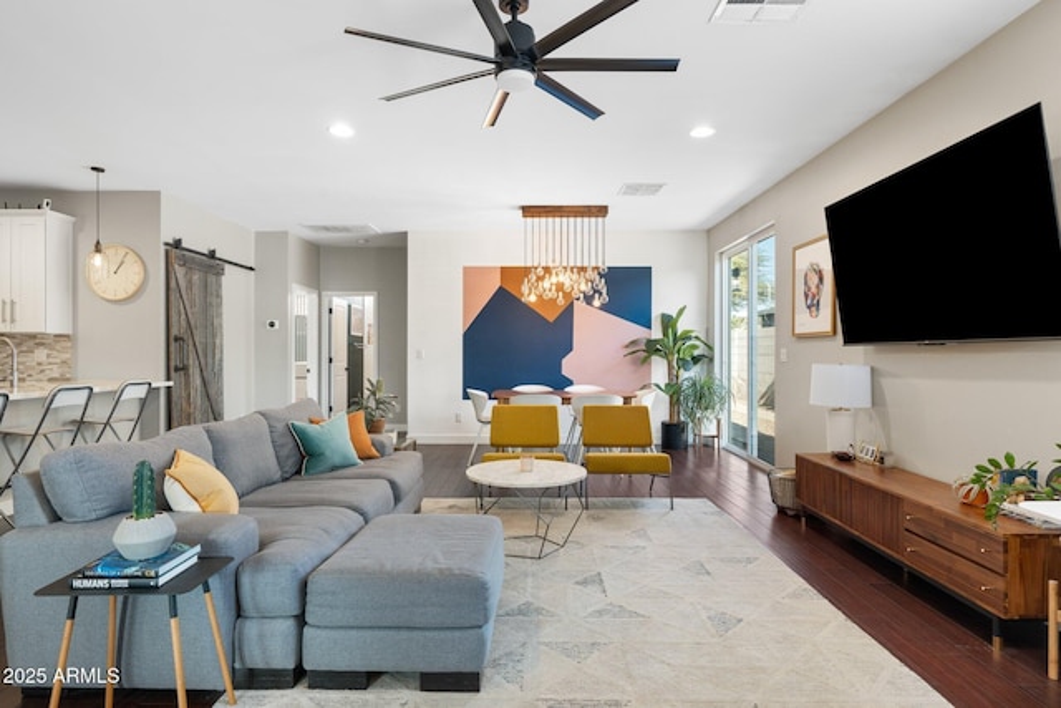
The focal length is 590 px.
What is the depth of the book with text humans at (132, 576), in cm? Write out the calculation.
Edge pixels: (71, 579), (197, 562)
True span ≈ 38.0 cm
Span in pixels = √((197 − 71)² + (579 − 562)²) = 127 px
Depth = focal length × true span ÷ span in pixels = 590 × 38.0 ÷ 127 = 176.5 cm
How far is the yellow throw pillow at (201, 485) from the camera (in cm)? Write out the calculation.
Edge pixels: (162, 488), (234, 488)
True span ≈ 30.5 cm
Span in pixels = 234 − 162 = 72 px
Depth = focal length × true span ÷ span in pixels = 590 × 30.5 ÷ 72 = 249.9 cm
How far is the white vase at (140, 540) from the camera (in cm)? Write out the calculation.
Edge pixels: (112, 537), (175, 537)
True span ≈ 19.7 cm
Span in pixels = 175 − 112 = 63 px
Depth = focal length × true span ÷ span in pixels = 590 × 19.7 ÷ 63 = 184.5 cm
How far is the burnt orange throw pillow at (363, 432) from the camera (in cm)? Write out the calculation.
Edge pixels: (352, 411), (370, 460)
True span ≈ 37.1 cm
Span in pixels = √((370 − 352)² + (460 − 411)²) = 52 px
Depth = focal length × true span ÷ span in pixels = 590 × 37.1 ÷ 52 = 420.9 cm
